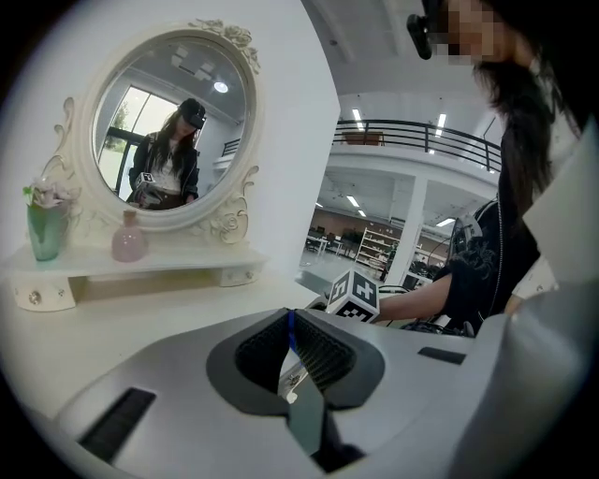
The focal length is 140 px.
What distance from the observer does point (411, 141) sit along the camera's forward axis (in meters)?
2.09

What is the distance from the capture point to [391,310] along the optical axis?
8.68 inches

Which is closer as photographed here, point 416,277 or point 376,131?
point 416,277

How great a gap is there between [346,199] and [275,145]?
14.019 feet

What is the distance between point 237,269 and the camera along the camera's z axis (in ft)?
1.37

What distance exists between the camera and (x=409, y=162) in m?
1.92

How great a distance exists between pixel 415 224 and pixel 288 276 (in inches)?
86.57

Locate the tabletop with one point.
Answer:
(123, 328)

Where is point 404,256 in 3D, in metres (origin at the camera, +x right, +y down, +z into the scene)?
(1.746, 0.301, 1.966)

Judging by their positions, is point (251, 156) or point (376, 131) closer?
point (251, 156)

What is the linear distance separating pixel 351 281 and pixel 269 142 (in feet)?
1.84

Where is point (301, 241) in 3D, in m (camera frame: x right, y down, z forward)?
(0.030, 0.025, 0.996)

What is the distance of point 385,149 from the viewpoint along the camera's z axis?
6.984 ft

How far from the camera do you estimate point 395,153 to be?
2.02m

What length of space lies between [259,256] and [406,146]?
3491 millimetres

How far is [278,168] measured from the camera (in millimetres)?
580

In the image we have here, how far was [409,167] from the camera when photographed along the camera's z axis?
1.93 meters

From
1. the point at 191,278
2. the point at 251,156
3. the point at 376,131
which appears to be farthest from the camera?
the point at 376,131
